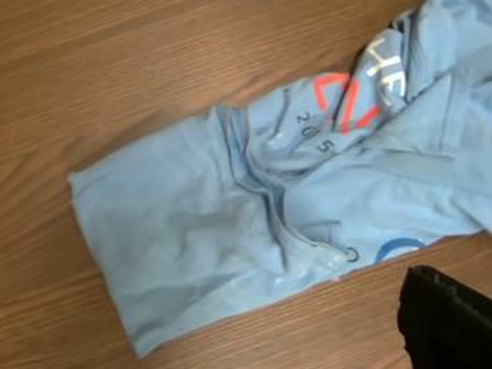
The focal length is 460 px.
In the left-right direction, the light blue T-shirt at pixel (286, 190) is displaced from the claw by 3.4 inches right.
Along the gripper's pointing direction, the light blue T-shirt lies ahead of the fingertips by 10.1 inches.
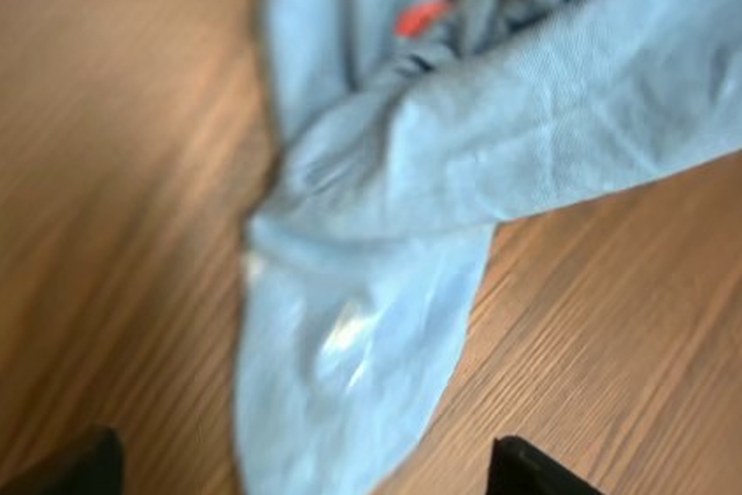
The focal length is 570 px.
In the left-right direction, the grey garment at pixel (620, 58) is displaced from the claw by 4.0 inches right.
Along the gripper's pointing direction, the grey garment lies ahead of the fingertips by 4.7 inches.
